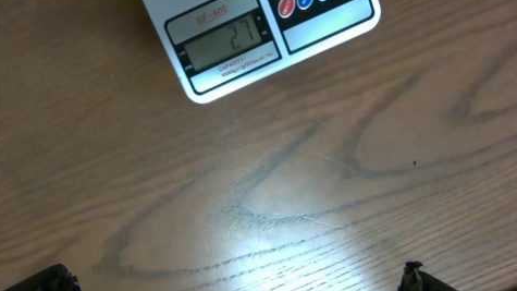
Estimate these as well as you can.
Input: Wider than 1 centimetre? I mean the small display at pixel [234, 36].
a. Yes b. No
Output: a.
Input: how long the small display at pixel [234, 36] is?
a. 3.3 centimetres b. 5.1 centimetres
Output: b.
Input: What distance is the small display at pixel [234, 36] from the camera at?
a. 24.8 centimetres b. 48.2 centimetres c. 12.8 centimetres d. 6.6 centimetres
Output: a.
